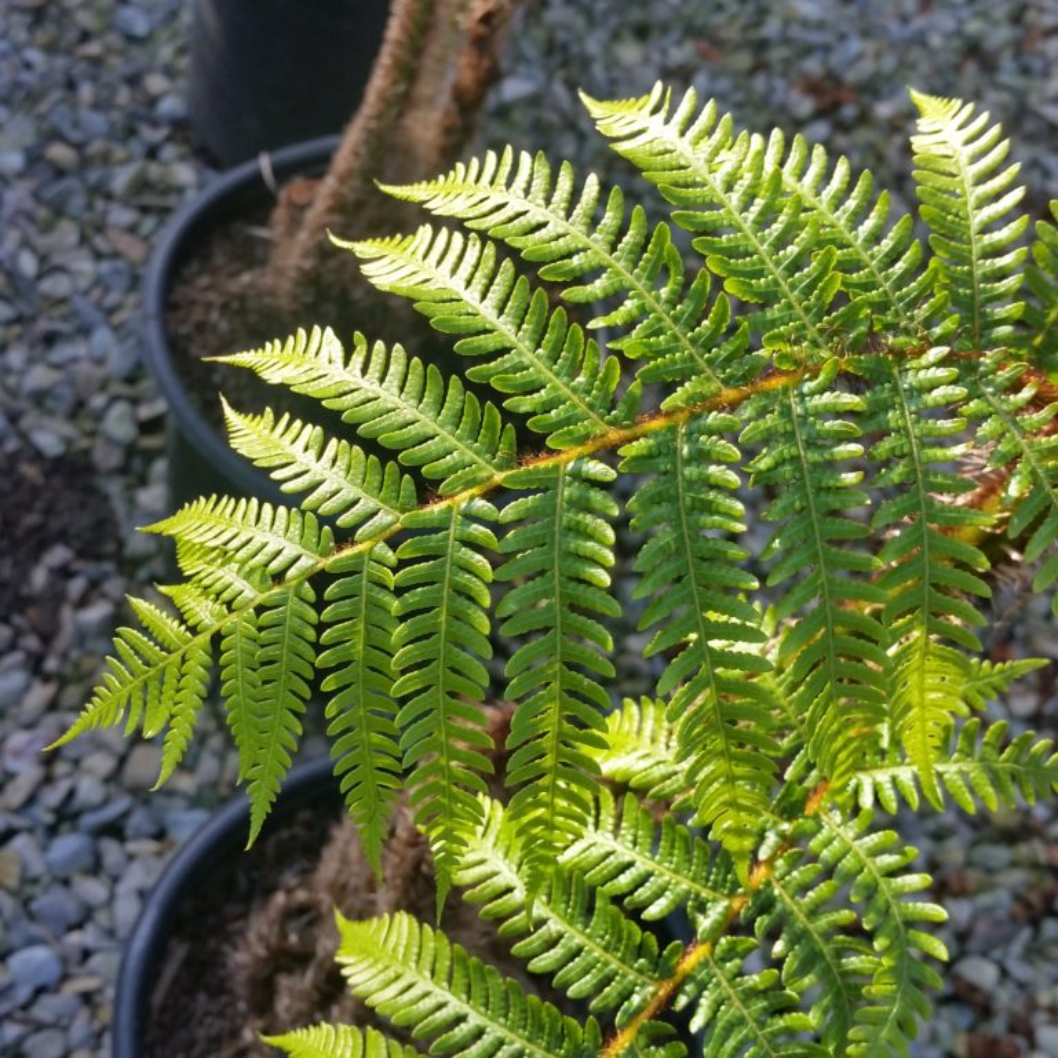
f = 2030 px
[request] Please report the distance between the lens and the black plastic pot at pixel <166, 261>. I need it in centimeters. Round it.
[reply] Approximately 146 centimeters.
